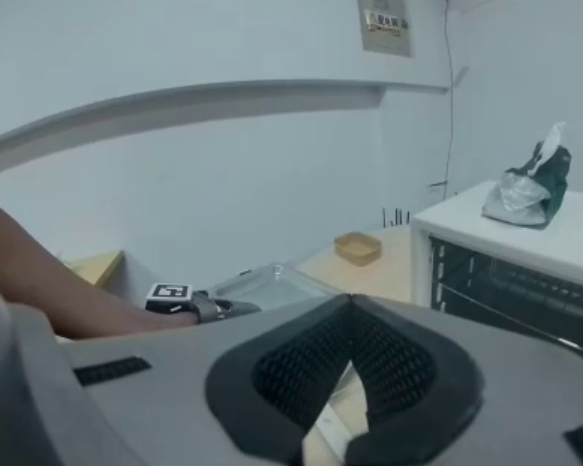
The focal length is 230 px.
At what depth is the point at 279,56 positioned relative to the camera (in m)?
0.972

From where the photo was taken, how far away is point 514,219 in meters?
0.176

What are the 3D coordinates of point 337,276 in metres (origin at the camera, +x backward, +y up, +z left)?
(-0.664, -0.131, -0.132)

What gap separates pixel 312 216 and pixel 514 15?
6.618 ft

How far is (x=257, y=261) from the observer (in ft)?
4.875

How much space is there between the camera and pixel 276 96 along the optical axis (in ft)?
3.881

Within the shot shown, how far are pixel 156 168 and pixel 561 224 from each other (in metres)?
1.497

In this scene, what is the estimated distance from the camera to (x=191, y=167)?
121.1 centimetres

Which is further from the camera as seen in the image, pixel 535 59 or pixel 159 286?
pixel 535 59

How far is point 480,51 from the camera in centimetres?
91.7

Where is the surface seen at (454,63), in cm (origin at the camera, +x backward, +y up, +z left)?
(-114.3, 131.9, -122.8)

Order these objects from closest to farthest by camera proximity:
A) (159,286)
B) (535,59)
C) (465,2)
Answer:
1. (159,286)
2. (535,59)
3. (465,2)

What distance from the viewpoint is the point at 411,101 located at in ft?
4.198

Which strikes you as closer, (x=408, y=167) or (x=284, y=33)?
(x=284, y=33)

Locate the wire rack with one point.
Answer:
(546, 310)

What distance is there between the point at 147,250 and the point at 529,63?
8.640ft

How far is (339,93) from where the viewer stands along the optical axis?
125.4cm

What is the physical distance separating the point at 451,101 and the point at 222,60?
169.8cm
